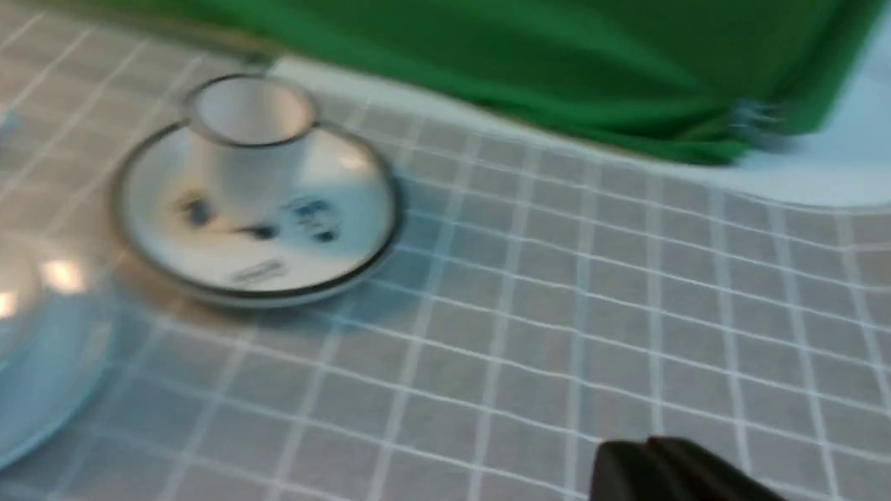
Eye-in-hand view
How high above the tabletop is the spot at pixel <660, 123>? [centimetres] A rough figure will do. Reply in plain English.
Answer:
Measured up from the tabletop, the spot at pixel <660, 123> is at 2 centimetres.
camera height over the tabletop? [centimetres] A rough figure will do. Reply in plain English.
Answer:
The camera is 35 centimetres above the tabletop.
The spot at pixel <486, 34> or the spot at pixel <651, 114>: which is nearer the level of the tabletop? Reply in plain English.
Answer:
The one that's lower is the spot at pixel <651, 114>.
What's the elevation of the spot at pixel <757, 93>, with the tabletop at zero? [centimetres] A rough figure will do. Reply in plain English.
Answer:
The spot at pixel <757, 93> is 6 centimetres above the tabletop.
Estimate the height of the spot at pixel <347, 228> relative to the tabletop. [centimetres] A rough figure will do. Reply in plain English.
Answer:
The spot at pixel <347, 228> is 0 centimetres above the tabletop.
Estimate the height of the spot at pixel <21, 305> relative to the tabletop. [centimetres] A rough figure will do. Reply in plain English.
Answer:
The spot at pixel <21, 305> is 3 centimetres above the tabletop.
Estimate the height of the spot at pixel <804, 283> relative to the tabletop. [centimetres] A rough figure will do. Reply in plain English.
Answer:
The spot at pixel <804, 283> is 0 centimetres above the tabletop.
